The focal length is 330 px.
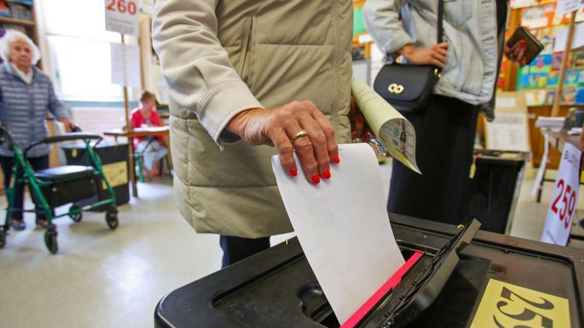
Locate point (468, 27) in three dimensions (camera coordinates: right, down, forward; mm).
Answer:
(510, -396, 984)

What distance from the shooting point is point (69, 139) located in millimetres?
1991

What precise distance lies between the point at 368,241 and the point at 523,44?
45.0 inches

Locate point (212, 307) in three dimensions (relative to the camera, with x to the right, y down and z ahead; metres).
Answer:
(-0.08, 0.14, 0.32)

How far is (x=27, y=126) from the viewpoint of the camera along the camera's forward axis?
2224 mm

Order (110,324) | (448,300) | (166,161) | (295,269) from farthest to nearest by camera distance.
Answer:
(166,161), (110,324), (295,269), (448,300)

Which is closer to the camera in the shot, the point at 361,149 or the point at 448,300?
the point at 448,300

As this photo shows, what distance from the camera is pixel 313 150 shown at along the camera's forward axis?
0.35 m

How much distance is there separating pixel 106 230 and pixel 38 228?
51 cm

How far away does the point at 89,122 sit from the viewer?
415 centimetres

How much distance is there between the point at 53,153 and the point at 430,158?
4.08 m

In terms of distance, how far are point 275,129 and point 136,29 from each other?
2.72m

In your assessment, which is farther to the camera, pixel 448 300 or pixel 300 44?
pixel 300 44

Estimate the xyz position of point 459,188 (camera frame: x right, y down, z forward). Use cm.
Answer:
(55, 8, 111)

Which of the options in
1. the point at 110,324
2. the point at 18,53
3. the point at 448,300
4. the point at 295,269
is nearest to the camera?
the point at 448,300

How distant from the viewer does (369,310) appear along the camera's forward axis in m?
0.35

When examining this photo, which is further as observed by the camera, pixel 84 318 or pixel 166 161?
pixel 166 161

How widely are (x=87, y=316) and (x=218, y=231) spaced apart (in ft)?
3.63

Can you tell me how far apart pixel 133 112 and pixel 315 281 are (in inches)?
159

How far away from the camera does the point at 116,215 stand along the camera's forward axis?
7.50 ft

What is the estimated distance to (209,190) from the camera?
0.58 m

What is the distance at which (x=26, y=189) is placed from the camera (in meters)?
3.52

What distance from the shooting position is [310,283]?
0.39m
